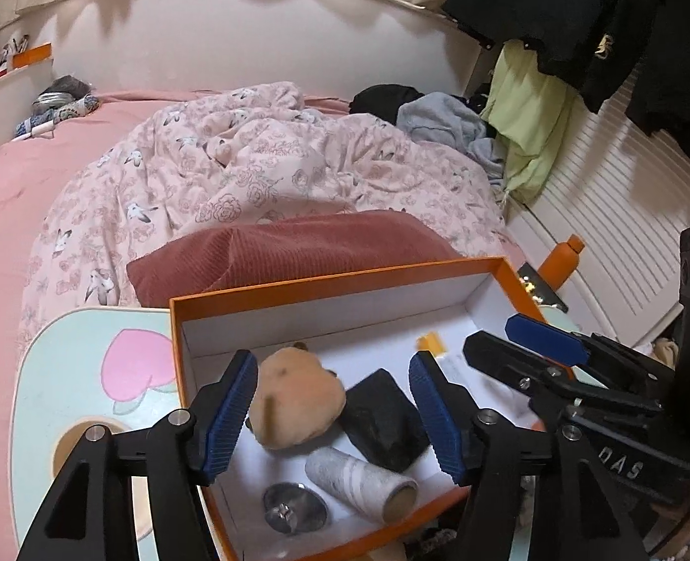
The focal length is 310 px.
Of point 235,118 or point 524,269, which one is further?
point 235,118

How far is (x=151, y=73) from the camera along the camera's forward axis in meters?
0.799

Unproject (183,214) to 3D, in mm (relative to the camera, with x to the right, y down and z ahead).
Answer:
(-273, -113, 458)

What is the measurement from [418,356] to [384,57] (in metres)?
1.244

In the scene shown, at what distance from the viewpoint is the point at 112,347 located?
15.4cm

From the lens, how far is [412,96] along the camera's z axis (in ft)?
3.142

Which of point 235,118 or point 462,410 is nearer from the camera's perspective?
point 462,410

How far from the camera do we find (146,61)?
75.4 cm

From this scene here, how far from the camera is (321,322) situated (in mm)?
193

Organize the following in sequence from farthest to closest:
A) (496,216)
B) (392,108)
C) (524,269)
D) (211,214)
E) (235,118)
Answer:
(392,108) > (496,216) > (235,118) > (524,269) > (211,214)

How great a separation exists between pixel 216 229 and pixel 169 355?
11.7 centimetres

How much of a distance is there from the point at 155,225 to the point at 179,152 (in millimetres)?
257

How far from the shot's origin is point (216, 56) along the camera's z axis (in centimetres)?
83.9

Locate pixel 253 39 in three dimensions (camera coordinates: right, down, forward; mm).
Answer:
(-324, -888, 825)

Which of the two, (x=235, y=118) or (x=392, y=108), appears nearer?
(x=235, y=118)

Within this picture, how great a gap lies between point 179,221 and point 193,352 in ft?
1.212

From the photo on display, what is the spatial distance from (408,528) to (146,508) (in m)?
0.138

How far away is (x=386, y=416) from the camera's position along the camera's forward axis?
158mm

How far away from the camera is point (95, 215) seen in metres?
0.391

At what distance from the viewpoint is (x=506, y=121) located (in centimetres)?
74.2

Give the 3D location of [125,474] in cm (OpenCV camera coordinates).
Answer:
(-6.0, 5.5, 5.5)

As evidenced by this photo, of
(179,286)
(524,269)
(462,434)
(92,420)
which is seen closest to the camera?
(462,434)

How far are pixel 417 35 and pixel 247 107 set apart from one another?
756mm
